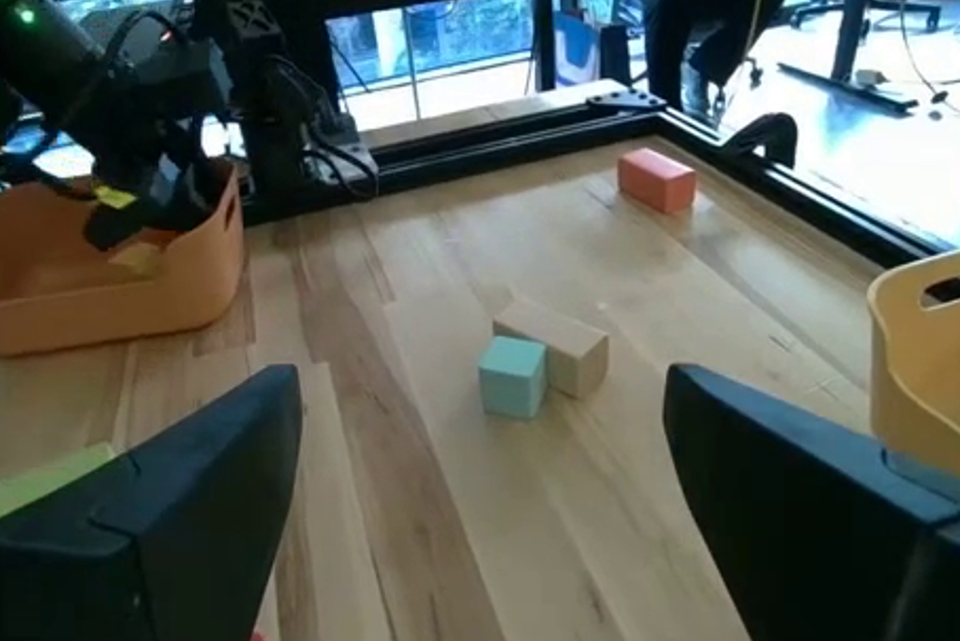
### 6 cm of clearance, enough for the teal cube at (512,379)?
yes

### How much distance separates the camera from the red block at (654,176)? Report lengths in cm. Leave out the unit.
53.8

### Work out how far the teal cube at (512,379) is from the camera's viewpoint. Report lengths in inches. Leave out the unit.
14.2

